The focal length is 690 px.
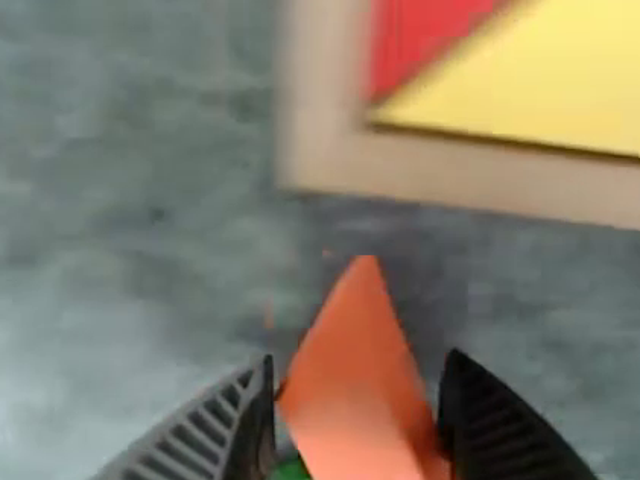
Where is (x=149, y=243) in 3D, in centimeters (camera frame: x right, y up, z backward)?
(-2.7, -0.1, -11.0)

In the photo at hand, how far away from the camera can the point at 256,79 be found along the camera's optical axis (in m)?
0.098

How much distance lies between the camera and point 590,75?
95 mm

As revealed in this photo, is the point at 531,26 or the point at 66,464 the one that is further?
the point at 66,464

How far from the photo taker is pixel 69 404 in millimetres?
124

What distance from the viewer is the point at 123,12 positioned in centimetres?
9.4

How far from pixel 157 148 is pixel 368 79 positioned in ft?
0.108

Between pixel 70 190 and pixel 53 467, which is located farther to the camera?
pixel 53 467

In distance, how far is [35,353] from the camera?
0.119 m

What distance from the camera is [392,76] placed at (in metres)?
0.094

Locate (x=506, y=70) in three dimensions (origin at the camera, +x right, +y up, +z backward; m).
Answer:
(0.025, 0.023, -0.094)

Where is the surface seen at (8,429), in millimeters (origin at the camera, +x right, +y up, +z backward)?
(-56, -34, -126)

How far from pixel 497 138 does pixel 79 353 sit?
0.254ft

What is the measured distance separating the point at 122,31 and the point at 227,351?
2.16 inches

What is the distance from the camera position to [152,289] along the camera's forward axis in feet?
0.373

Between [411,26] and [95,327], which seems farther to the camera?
[95,327]

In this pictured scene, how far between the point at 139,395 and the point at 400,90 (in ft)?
0.233

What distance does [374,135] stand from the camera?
98 millimetres

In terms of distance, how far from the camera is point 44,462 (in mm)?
130

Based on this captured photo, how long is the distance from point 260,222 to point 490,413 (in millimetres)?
45

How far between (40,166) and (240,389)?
0.148 ft
